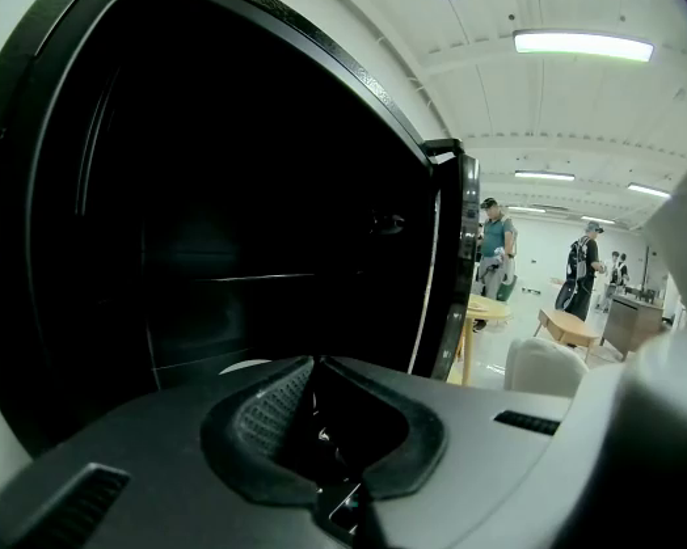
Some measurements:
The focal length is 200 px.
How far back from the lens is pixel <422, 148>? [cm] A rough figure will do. 21 centimeters from the camera.
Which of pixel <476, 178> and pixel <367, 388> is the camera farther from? Pixel <476, 178>, I'd say.
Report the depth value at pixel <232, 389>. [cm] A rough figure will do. Roughly 7 centimeters.
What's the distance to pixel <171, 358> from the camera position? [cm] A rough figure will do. I'd say 28 centimeters.
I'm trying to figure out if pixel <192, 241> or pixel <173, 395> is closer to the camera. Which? Pixel <173, 395> is closest.
